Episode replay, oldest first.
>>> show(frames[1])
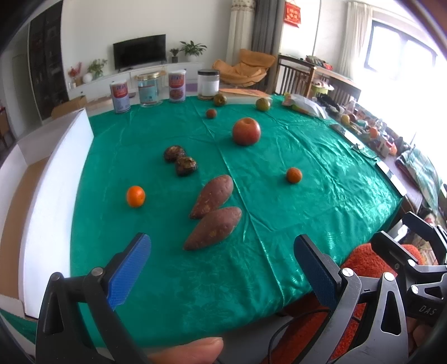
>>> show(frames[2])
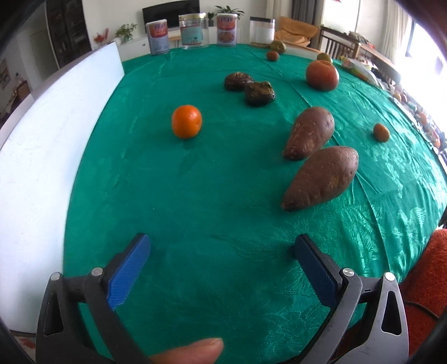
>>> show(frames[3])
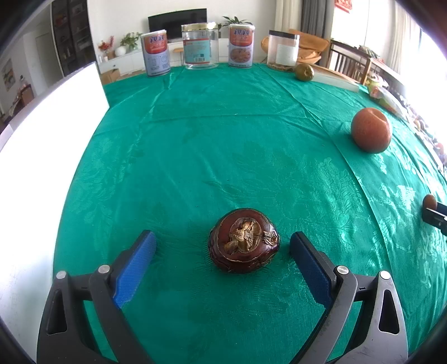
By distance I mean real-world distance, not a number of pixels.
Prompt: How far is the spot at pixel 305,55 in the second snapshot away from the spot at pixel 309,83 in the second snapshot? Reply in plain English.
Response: The distance separating the spot at pixel 305,55 in the second snapshot and the spot at pixel 309,83 in the second snapshot is roughly 29.9 centimeters.

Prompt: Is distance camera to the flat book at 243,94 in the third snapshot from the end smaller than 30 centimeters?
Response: no

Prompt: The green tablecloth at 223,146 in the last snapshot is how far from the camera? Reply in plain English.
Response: The green tablecloth at 223,146 in the last snapshot lies at roughly 17.3 centimeters from the camera.

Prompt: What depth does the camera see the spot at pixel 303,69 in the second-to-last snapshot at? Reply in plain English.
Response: From where the picture was taken, the spot at pixel 303,69 in the second-to-last snapshot is about 31.2 centimeters away.

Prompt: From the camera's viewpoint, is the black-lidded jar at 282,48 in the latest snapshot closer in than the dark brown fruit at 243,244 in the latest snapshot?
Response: no

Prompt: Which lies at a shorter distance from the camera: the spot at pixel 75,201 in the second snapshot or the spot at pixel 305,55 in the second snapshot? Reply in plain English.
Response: Between the spot at pixel 75,201 in the second snapshot and the spot at pixel 305,55 in the second snapshot, the one closer to the camera is the spot at pixel 75,201 in the second snapshot.

